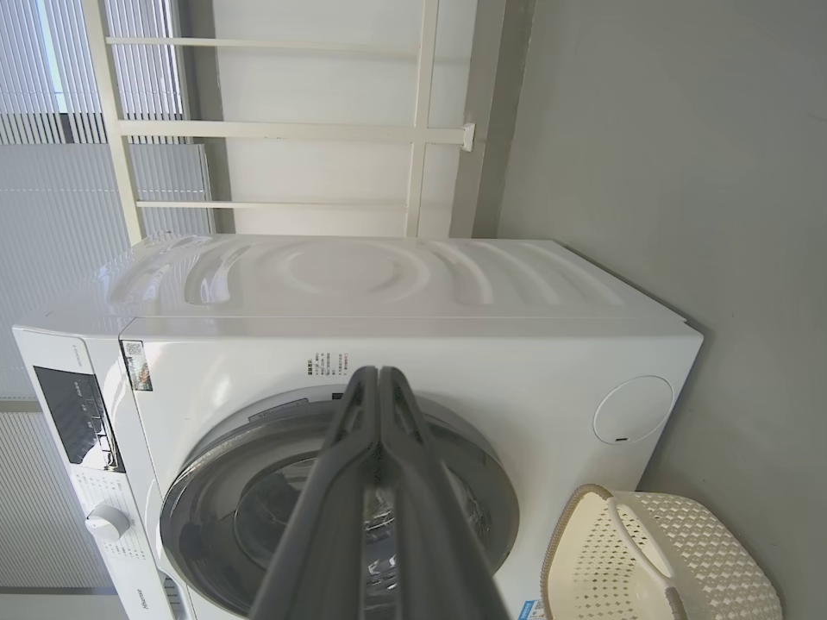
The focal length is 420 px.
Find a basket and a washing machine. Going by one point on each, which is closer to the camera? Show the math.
Basket: pixel (605, 585), depth: about 60.3 cm
Washing machine: pixel (196, 354), depth: about 44.8 cm
Depths: 44.8 < 60.3
Answer: washing machine
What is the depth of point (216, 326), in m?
0.463
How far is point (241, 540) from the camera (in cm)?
57.9
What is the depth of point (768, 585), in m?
0.387
